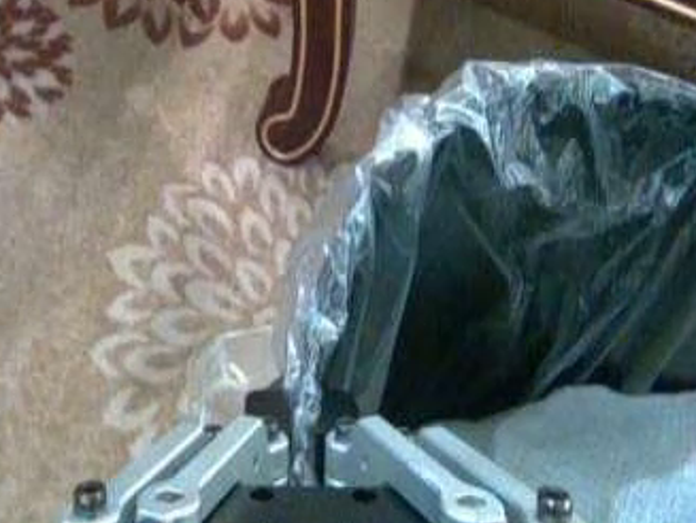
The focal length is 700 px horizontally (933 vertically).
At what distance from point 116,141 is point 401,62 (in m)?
0.44

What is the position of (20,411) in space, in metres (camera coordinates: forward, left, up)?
(0.635, 0.313, -0.108)

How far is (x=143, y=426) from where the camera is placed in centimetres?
66.6

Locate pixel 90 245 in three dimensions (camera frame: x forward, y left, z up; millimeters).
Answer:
(743, 288, 14)

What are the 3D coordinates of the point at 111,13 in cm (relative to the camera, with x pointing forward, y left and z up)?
(92.8, 33.5, 26.5)

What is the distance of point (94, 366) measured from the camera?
0.68 m

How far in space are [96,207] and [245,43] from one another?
0.32 m

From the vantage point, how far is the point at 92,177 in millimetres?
787

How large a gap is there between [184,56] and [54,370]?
1.319 feet

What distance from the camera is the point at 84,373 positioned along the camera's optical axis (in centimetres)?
67.3

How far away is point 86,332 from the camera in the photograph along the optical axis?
0.69 m

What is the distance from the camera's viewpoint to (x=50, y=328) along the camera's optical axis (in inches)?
26.94

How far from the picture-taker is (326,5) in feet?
2.42

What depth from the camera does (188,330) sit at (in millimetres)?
729

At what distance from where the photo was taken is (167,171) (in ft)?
2.70
